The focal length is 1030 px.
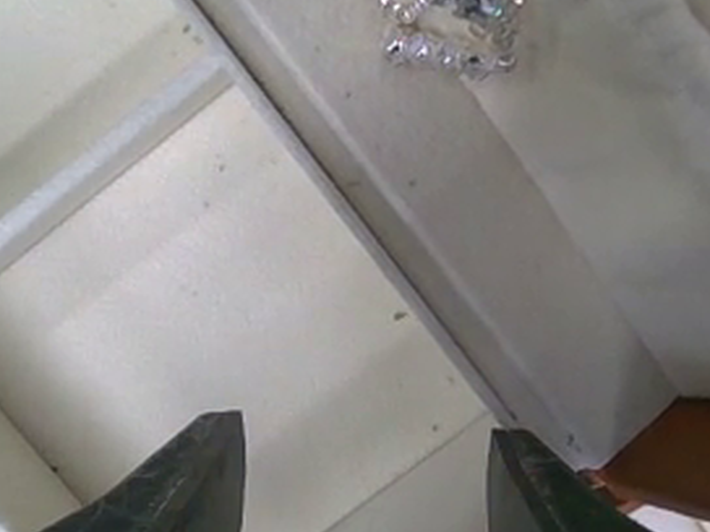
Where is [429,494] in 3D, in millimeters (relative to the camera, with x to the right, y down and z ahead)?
(15, 47, 207)

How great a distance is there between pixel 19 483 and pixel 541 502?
0.403 feet

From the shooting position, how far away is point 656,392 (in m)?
0.155

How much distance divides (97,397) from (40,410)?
1.2 centimetres

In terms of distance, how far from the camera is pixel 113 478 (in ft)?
0.692

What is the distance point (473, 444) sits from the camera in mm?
206

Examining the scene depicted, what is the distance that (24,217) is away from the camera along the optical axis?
18.3 cm

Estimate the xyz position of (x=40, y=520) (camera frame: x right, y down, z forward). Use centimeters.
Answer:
(-6.0, 4.9, 19.5)

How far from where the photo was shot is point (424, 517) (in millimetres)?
206

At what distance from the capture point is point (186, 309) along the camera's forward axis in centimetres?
20.4

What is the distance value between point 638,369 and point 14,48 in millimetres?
127

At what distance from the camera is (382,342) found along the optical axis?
0.205 meters

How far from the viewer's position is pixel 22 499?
7.63 inches

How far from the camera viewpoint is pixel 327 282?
0.202 meters

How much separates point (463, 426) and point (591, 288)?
6.7cm

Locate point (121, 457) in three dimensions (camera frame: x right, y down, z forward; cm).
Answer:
(-4.8, 4.0, 21.0)
